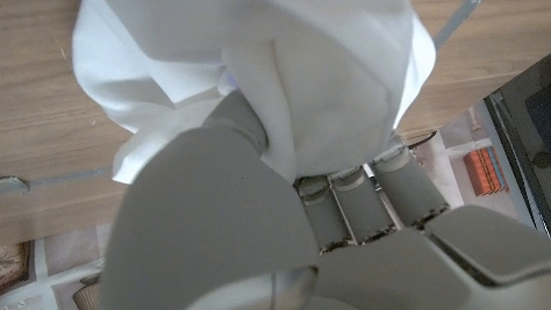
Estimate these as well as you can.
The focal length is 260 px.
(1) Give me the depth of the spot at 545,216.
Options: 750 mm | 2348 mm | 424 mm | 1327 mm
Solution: 1327 mm
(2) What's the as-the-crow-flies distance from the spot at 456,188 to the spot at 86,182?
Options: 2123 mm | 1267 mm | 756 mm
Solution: 756 mm
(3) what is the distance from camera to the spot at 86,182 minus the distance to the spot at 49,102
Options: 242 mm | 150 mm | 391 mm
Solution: 150 mm
